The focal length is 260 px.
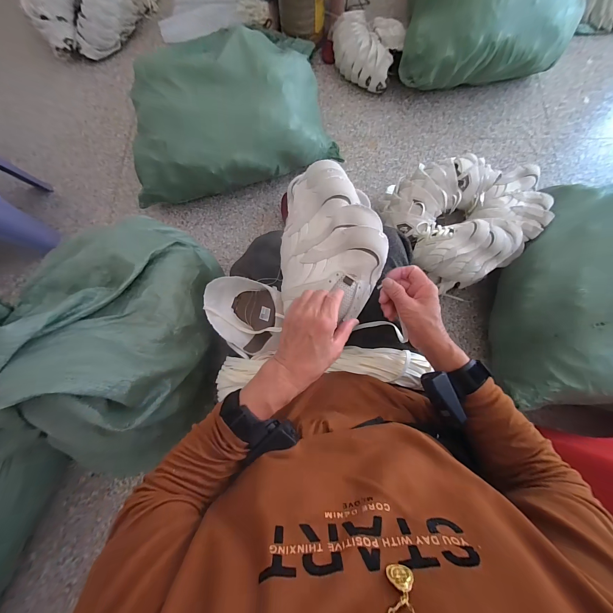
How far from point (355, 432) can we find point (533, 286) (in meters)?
0.68

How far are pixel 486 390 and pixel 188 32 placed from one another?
1.79 m

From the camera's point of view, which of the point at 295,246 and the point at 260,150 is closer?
the point at 295,246

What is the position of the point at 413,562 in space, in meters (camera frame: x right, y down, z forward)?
(0.081, 0.195, 0.199)

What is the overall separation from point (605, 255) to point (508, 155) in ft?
2.09

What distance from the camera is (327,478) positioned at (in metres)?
0.28

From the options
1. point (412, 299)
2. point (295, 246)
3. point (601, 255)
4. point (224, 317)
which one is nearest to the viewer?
point (412, 299)

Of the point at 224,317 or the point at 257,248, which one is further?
the point at 257,248

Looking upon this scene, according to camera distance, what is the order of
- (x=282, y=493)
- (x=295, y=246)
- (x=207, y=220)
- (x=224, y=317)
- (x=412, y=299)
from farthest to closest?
(x=207, y=220)
(x=224, y=317)
(x=295, y=246)
(x=412, y=299)
(x=282, y=493)

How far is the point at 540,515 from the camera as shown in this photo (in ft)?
0.82

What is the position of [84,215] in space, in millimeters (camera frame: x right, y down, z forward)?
(-882, -360, 1043)

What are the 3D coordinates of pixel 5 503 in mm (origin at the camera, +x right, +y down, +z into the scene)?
(-735, 481, 641)

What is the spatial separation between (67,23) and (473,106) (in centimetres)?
173.8

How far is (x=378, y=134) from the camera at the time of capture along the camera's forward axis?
1.10 meters

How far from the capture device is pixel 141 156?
0.88m

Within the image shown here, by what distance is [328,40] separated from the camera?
114.4 centimetres

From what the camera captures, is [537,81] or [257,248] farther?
[537,81]

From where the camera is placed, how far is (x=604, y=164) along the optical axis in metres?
1.01

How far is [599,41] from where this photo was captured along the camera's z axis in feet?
3.75

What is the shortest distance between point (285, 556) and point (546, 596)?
0.584ft

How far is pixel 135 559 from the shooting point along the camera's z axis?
8.54 inches

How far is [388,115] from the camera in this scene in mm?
1122

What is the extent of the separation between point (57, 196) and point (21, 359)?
1018 mm
